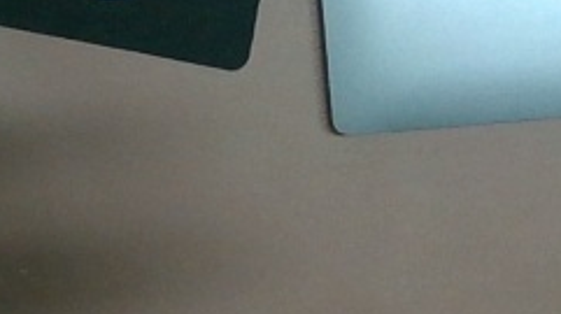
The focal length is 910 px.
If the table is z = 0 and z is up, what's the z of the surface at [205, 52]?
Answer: 0.0 inches.
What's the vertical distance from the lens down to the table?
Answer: 21.4 inches.
